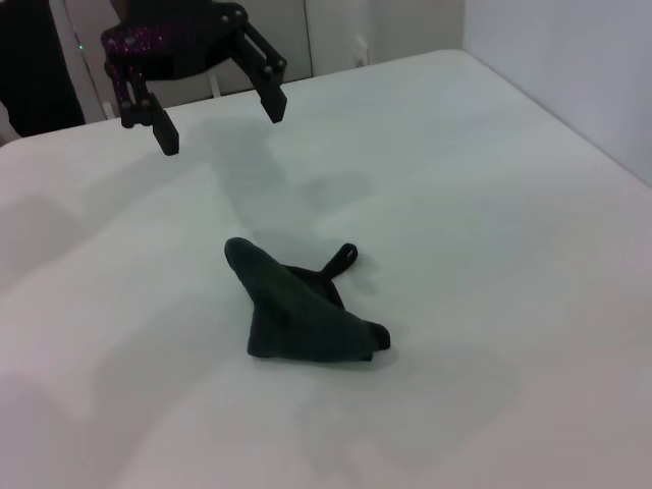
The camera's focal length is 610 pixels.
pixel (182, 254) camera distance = 532 mm
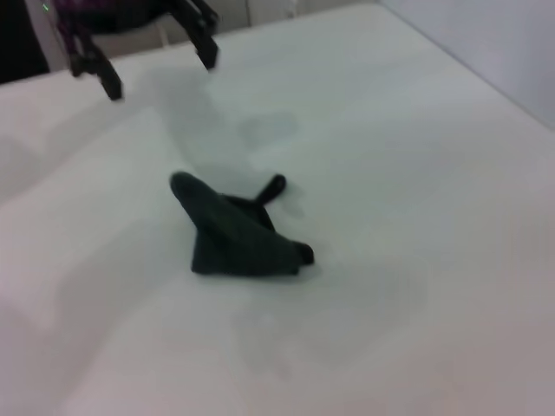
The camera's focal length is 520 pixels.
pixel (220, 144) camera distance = 561 mm
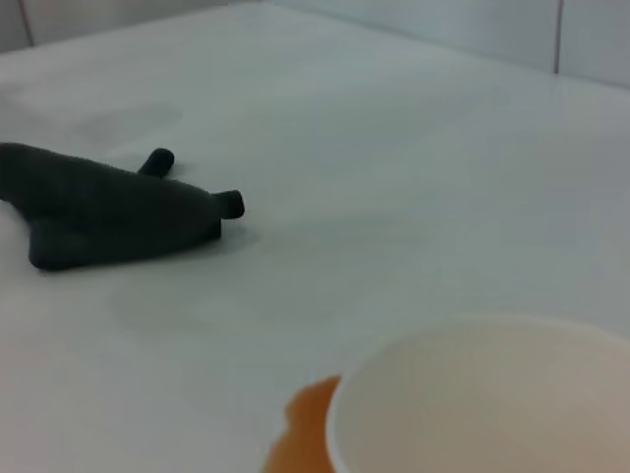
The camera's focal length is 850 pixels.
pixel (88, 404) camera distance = 311 mm
